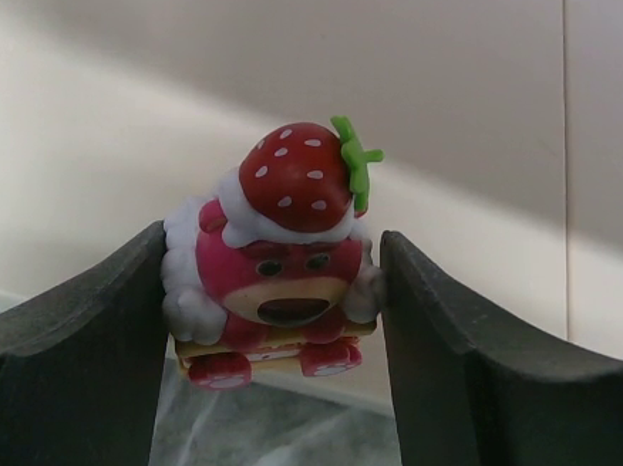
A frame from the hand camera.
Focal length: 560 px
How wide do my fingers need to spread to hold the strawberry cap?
2.1 cm.
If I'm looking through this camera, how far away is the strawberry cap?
10.5 cm.
